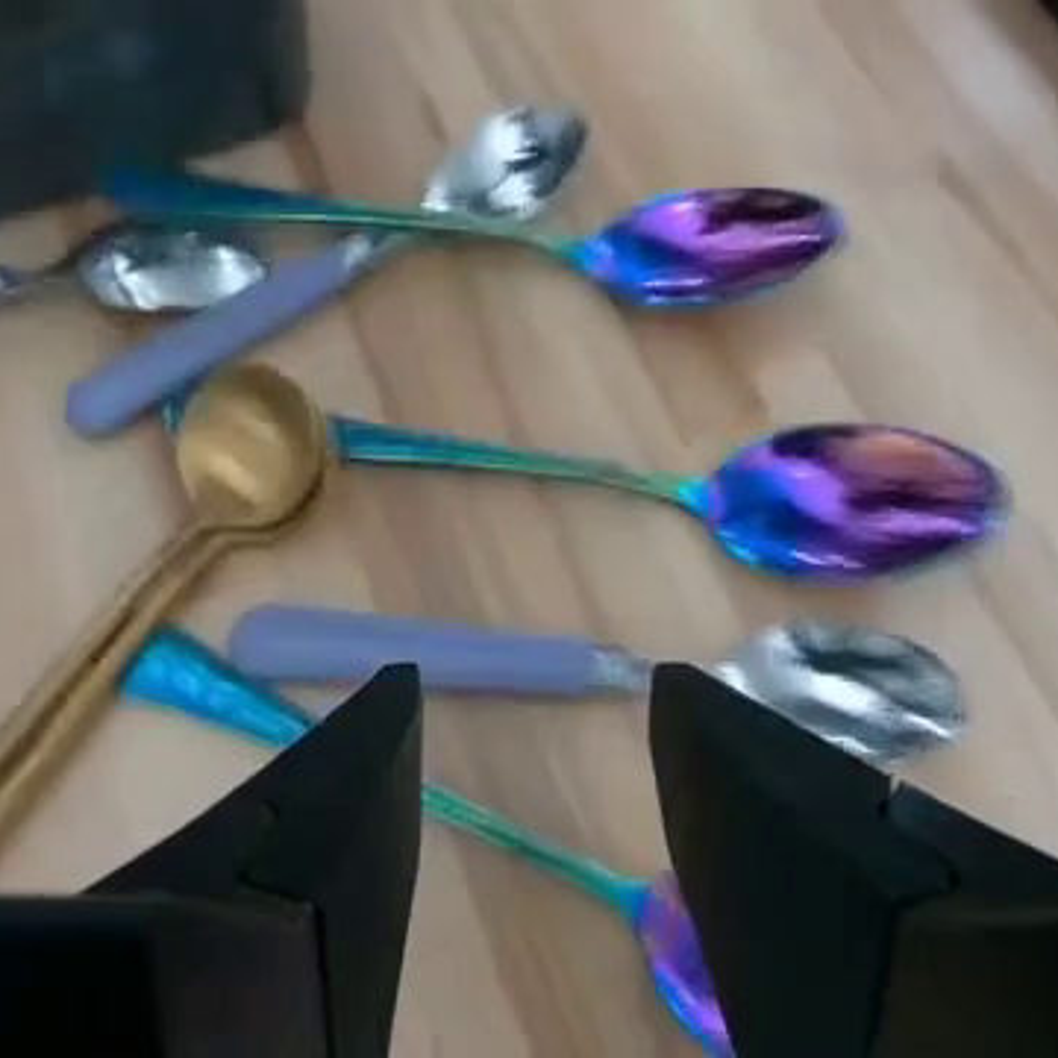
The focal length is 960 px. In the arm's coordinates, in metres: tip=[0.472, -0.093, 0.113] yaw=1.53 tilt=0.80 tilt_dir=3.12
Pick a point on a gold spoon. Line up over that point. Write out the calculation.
Gold spoon: at (242, 456)
Spot straight below the gripper: (519, 836)
Error right in the image ≈ -0.071 m
Error up in the image ≈ 0.094 m
Image right, in the arm's axes = (cos(yaw), sin(yaw)) = (cos(1.53), sin(1.53)) = (0.041, 0.999)
Image up, in the arm's axes = (-sin(yaw), cos(yaw)) = (-0.999, 0.041)
Move = error right × image right + error up × image up = -0.071 × (0.041, 0.999) + 0.094 × (-0.999, 0.041) = (-0.097, -0.067) m
Target = tip + move = (0.472, -0.093) + (-0.097, -0.067) = (0.375, -0.160) m
Length of the move = √((-0.097)² + (-0.067)²) = 0.118 m
Lined up to begin with (within 0.02 m)? 0.118 ≥ 0.02, so no
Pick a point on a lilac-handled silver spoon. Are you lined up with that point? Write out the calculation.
Lilac-handled silver spoon: at (839, 677)
Spot straight below the gripper: (519, 836)
Error right in the image ≈ 0.076 m
Error up in the image ≈ 0.034 m
Image right, in the arm's axes = (cos(yaw), sin(yaw)) = (cos(1.53), sin(1.53)) = (0.041, 0.999)
Image up, in the arm's axes = (-sin(yaw), cos(yaw)) = (-0.999, 0.041)
Move = error right × image right + error up × image up = 0.076 × (0.041, 0.999) + 0.034 × (-0.999, 0.041) = (-0.031, 0.077) m
Target = tip + move = (0.472, -0.093) + (-0.031, 0.077) = (0.441, -0.016) m
Length of the move = √((-0.031)² + 0.077²) = 0.083 m
Lined up (within 0.02 m)? 0.083 ≥ 0.02, so no
